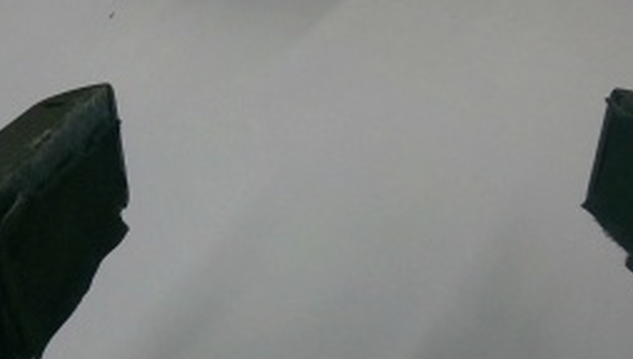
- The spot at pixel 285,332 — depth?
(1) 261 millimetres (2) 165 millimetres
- (2) 165 millimetres
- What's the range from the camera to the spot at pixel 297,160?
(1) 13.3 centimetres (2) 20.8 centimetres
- (2) 20.8 centimetres
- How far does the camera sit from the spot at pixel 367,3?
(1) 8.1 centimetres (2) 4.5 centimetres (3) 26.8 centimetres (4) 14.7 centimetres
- (3) 26.8 centimetres
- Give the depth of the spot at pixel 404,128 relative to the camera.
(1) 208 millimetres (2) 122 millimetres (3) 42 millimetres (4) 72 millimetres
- (1) 208 millimetres
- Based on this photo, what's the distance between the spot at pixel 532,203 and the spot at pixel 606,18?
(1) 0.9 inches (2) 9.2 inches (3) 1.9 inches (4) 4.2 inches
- (4) 4.2 inches
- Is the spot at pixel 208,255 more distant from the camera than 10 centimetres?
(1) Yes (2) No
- (1) Yes
